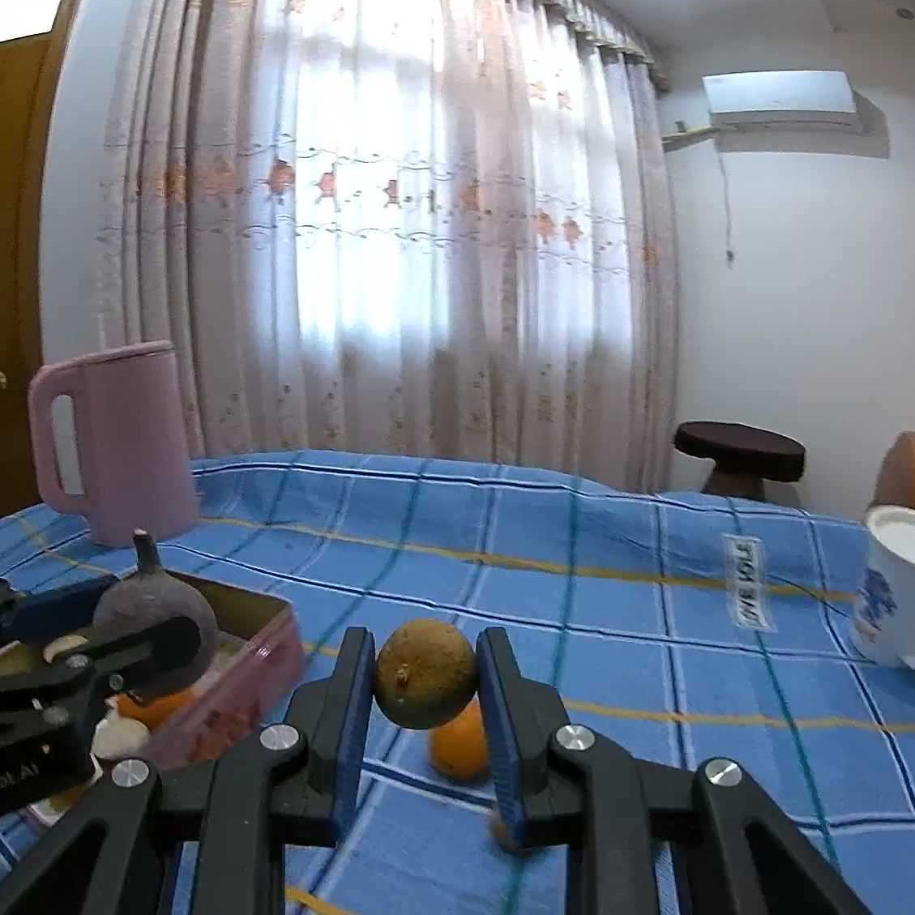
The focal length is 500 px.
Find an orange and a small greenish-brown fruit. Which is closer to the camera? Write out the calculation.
Orange: at (457, 747), depth ~ 21.3 cm
Small greenish-brown fruit: at (425, 670), depth ~ 10.9 cm
Compare the depths: 10.9 < 21.3
Closer to the camera: small greenish-brown fruit
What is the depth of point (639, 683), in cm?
27.2
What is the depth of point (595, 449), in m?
2.044
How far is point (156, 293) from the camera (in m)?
0.892
